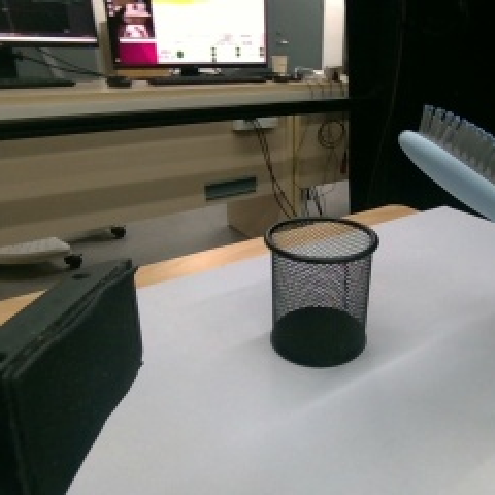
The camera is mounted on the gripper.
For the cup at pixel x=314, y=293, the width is 74 mm.
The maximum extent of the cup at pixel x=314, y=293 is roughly 124 mm.
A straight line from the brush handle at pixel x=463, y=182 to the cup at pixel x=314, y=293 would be 129 mm long.
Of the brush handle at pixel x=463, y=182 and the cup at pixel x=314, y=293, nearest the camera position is the brush handle.
